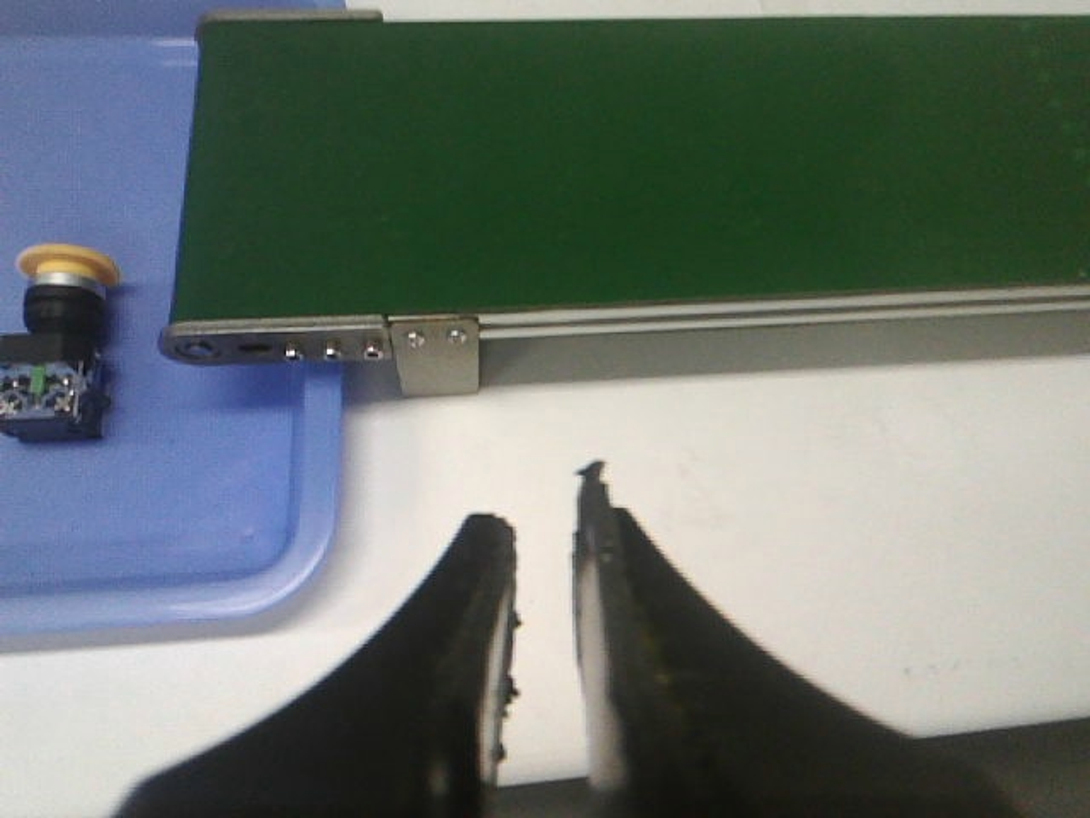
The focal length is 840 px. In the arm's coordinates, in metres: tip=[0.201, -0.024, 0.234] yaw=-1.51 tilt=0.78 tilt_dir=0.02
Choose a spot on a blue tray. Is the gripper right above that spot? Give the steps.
Blue tray: pixel (198, 512)
Where the gripper would land: (496, 701)
Offset right in the image ~ -0.122 m
Offset up in the image ~ 0.068 m
Image right, in the arm's axes = (cos(yaw), sin(yaw)) = (cos(-1.51), sin(-1.51)) = (0.061, -0.998)
Image up, in the arm's axes = (-sin(yaw), cos(yaw)) = (0.998, 0.061)
Move = offset right * image right + offset up * image up = -0.122 * (0.061, -0.998) + 0.068 * (0.998, 0.061) = (0.060, 0.126) m
Target = tip + move = (0.201, -0.024) + (0.060, 0.126) = (0.261, 0.102) m
Distance to move = sqrt(0.060**2 + 0.126**2) = 0.140 m
Lined up (within 0.02 m)? 0.140 >= 0.02, so no
